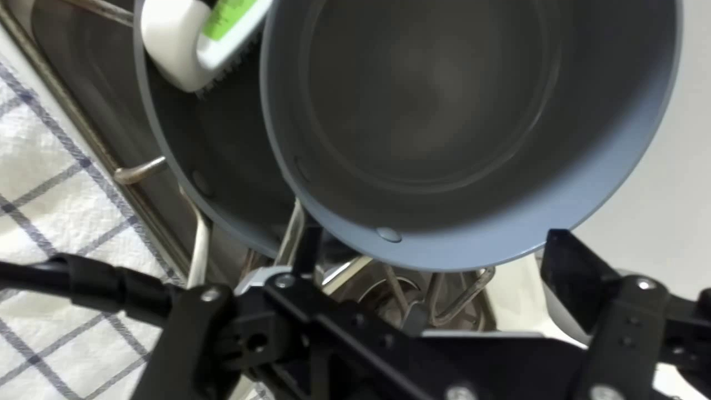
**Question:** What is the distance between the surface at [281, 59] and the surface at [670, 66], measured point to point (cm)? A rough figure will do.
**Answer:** Around 16 cm.

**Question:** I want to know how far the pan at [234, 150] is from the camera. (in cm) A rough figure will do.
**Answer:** Around 20 cm.

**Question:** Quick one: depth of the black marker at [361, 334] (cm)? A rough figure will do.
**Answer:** This photo doesn't show any black marker.

